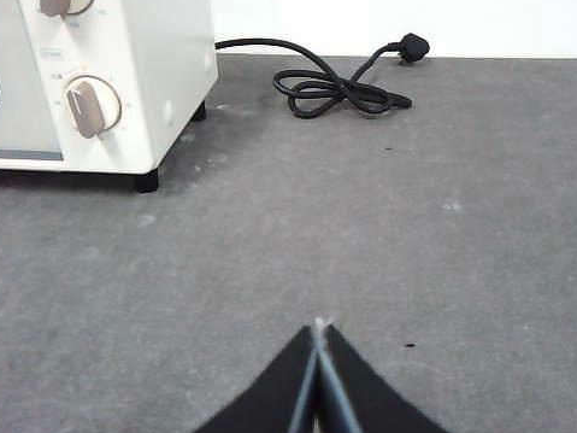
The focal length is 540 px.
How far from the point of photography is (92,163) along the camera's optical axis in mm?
391

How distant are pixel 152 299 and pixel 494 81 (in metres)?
0.491

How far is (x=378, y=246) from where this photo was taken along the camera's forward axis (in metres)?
0.358

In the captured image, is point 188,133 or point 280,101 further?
point 280,101

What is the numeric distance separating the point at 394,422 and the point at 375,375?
1.7cm

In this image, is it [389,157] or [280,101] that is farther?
[280,101]

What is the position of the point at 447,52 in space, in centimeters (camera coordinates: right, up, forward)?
(20.9, 21.5, 71.0)

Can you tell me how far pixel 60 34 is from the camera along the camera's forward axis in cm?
34.3

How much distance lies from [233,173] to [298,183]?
5.7cm

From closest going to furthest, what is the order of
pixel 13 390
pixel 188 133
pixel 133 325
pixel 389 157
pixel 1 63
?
pixel 13 390, pixel 133 325, pixel 1 63, pixel 389 157, pixel 188 133

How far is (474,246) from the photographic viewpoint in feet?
1.165

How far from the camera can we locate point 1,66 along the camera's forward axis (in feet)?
1.192

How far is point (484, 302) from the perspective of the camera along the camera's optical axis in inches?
12.17

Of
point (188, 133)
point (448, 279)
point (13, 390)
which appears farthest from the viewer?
point (188, 133)

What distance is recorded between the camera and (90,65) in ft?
1.155

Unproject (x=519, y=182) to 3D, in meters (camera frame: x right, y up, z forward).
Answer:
(0.185, 0.027, 0.427)

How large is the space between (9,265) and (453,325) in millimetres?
272

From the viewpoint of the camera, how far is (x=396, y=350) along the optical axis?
0.280 meters

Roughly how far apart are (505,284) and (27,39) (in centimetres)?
32.9

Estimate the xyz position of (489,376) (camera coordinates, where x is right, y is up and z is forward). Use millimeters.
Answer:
(100, -80, 263)

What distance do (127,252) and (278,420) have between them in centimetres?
29.5

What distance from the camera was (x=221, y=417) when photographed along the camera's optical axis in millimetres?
85

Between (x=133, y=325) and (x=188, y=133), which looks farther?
(x=188, y=133)
